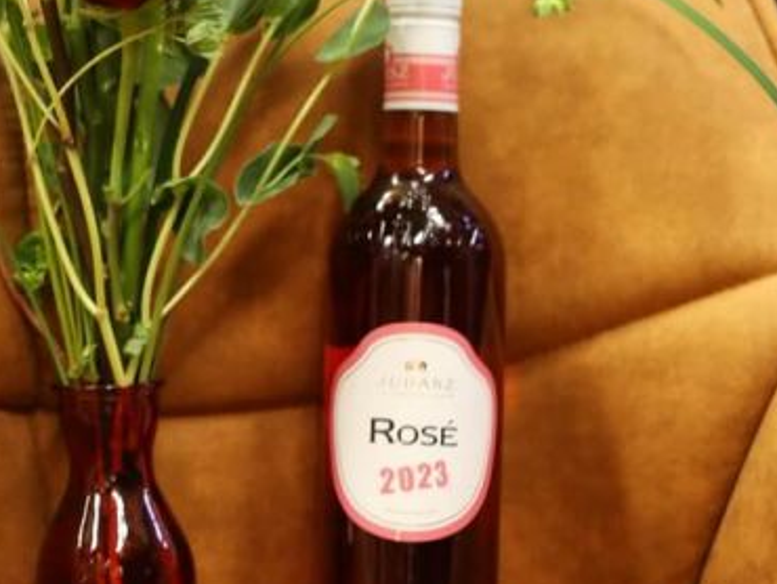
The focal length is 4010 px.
Guess how far the spot at (708,561) is from the lens. [feet]
The depth is 5.3 ft.
What's the camera's distance to the rosé wine bottle? [feet]
Around 5.1 ft.
Quick one: depth of the wine bottle label? [feet]
It's 5.1 ft away.
